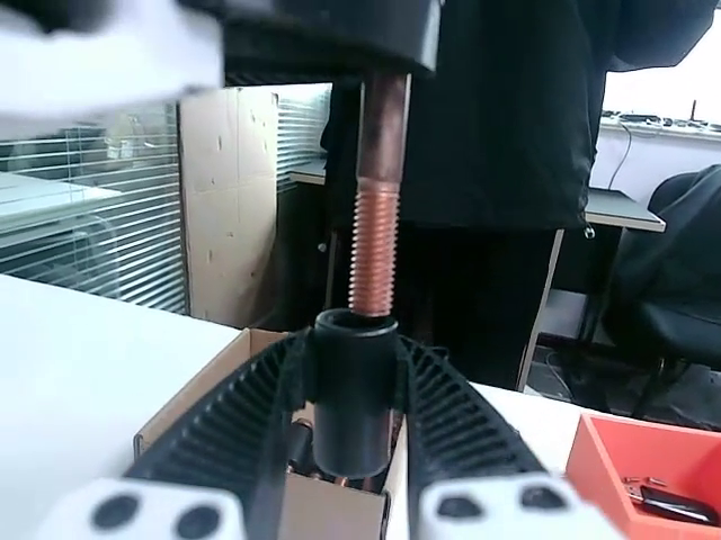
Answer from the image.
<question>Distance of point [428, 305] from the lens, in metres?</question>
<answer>0.927 metres.</answer>
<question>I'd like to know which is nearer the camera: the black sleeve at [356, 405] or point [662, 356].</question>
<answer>The black sleeve at [356, 405].</answer>
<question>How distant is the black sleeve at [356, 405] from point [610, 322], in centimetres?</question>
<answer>176.2 centimetres.</answer>
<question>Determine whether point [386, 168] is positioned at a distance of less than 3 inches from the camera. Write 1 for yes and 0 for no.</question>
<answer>0</answer>
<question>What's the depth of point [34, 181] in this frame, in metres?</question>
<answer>0.829 metres.</answer>
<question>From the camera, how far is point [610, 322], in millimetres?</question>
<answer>1690 millimetres.</answer>
